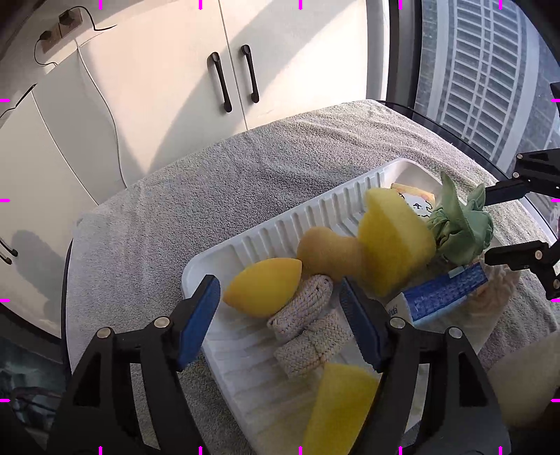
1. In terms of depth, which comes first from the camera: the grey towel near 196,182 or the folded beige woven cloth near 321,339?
The folded beige woven cloth sits closer.
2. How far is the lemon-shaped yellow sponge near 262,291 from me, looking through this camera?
The lemon-shaped yellow sponge near 262,291 sits about 13 centimeters away.
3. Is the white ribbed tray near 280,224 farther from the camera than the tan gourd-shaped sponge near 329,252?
yes
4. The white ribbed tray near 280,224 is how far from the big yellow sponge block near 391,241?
Somewhere around 9 centimeters.
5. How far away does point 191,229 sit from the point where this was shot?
23 centimeters from the camera.
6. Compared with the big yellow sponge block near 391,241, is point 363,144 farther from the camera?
yes
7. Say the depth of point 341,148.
The camera is 29 centimeters from point 341,148.
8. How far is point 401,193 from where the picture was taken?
It's 19 centimeters away.
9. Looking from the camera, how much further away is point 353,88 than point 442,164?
24 centimeters, approximately.
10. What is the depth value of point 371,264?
It's roughly 15 centimeters from the lens.
